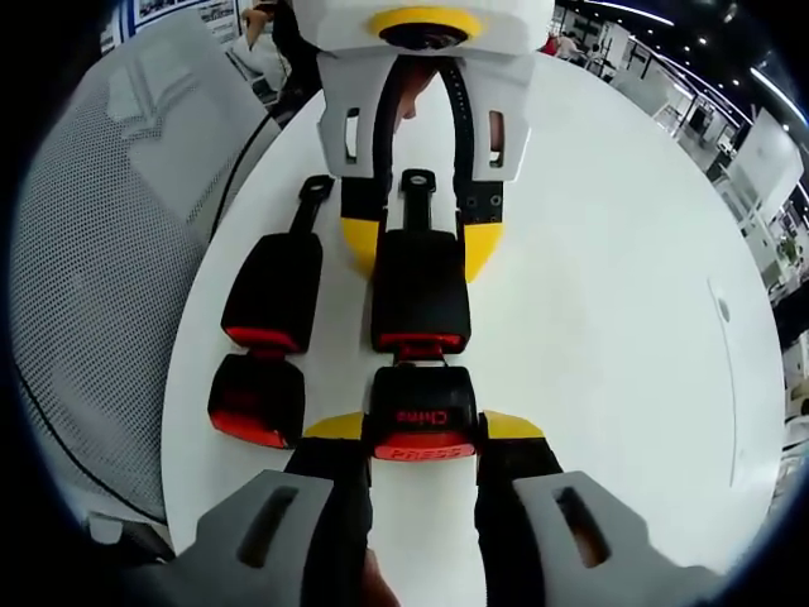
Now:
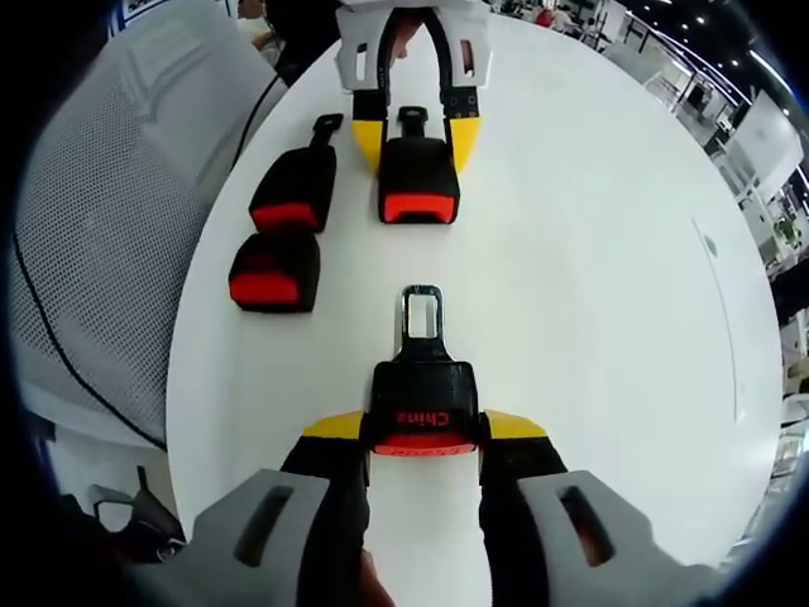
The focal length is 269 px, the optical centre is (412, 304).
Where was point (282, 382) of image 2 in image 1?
hidden
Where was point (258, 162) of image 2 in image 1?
[239, 234]
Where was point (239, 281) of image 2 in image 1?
[219, 417]
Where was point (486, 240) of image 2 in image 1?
[495, 364]
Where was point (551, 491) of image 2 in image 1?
on the gripper
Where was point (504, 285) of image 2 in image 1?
hidden
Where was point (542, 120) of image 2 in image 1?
[561, 179]
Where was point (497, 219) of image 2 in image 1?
[509, 332]
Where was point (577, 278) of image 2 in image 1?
[589, 396]
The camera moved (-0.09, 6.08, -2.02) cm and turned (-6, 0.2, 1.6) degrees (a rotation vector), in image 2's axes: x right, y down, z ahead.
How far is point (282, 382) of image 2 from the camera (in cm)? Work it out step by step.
Same point in image 1: hidden, so can't triangulate
Estimated depth ≈ 13.4 cm
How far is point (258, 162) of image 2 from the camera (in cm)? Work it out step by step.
Same point in image 1: (239, 234)
Lens distortion: too large to triangulate
Estimated depth ≈ 19.8 cm
